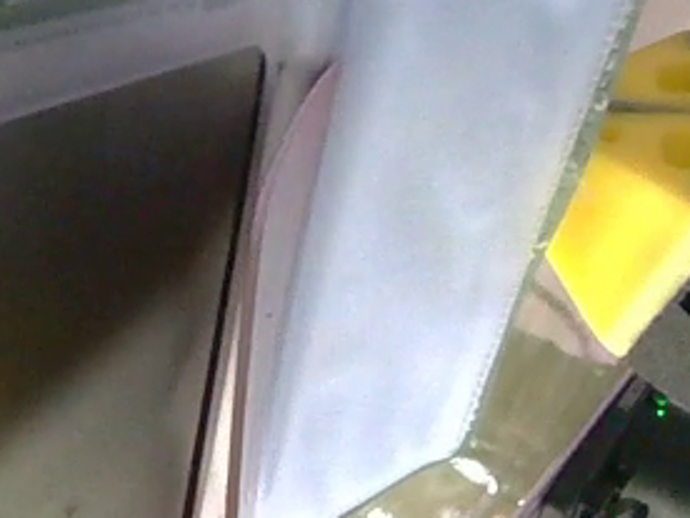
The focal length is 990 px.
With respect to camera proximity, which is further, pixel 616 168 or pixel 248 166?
pixel 616 168

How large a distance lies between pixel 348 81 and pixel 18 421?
0.054 metres

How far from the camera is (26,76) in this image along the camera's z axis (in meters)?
0.074

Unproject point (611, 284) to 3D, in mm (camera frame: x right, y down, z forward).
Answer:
(43, 4, 168)

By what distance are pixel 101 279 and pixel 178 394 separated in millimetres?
28

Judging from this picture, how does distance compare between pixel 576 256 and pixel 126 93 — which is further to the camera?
pixel 576 256

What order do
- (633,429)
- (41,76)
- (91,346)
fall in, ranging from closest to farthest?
(41,76) → (91,346) → (633,429)

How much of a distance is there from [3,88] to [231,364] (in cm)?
5.8

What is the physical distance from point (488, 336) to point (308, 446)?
41 millimetres

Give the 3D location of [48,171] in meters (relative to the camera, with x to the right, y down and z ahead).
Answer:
(-0.025, -0.007, 0.081)

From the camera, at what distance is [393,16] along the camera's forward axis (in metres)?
0.116

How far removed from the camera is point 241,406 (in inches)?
4.51

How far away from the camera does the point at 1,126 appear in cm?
7.4

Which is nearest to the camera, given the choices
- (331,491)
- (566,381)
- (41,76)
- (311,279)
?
(41,76)

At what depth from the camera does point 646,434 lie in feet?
1.634

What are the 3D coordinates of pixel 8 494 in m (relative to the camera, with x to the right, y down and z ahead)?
(-0.034, 0.024, 0.096)

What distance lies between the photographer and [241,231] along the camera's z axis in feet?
0.377

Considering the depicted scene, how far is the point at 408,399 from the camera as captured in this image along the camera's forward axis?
16.1 centimetres

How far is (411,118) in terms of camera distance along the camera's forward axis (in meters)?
0.127

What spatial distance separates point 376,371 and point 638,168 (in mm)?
52

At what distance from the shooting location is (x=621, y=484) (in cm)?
49.7

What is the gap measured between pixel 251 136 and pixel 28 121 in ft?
0.112

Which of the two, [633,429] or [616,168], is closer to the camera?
[616,168]
